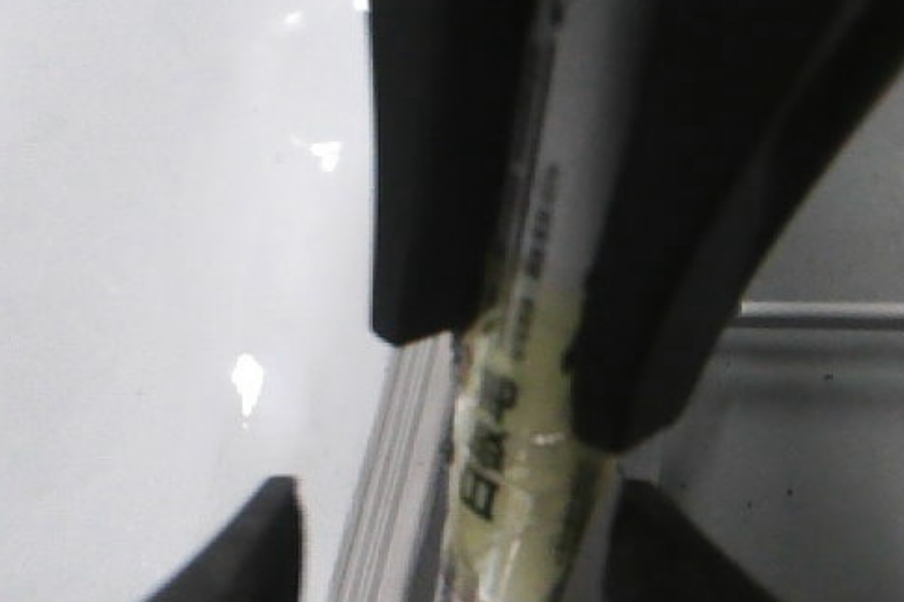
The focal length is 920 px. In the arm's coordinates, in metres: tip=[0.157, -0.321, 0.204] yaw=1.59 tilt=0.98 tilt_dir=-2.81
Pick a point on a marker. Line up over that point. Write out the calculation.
Marker: pixel (502, 509)
Where the gripper would land: (452, 545)
Offset right in the image ≈ 0.012 m
Offset up in the image ≈ -0.001 m
Image right, in the arm's axes = (cos(yaw), sin(yaw)) = (cos(1.59), sin(1.59)) = (-0.019, 1.000)
Image up, in the arm's axes = (-sin(yaw), cos(yaw)) = (-1.000, -0.019)
Move = offset right * image right + offset up * image up = 0.012 * (-0.019, 1.000) + (-0.001) * (-1.000, -0.019) = (0.001, 0.012) m
Target = tip + move = (0.157, -0.321) + (0.001, 0.012) = (0.158, -0.309) m
Distance to move = sqrt(0.001^2 + 0.012^2) = 0.012 m
Lined up before the move (within 0.02 m)? 0.012 < 0.02, so yes
